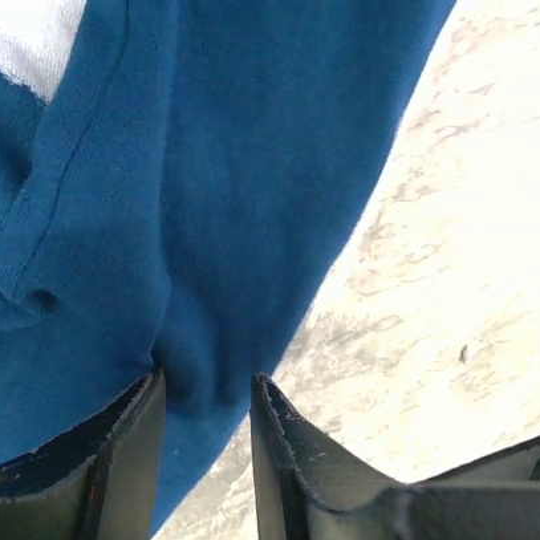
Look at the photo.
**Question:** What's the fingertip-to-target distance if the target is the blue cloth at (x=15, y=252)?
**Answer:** Roughly 6.3 cm.

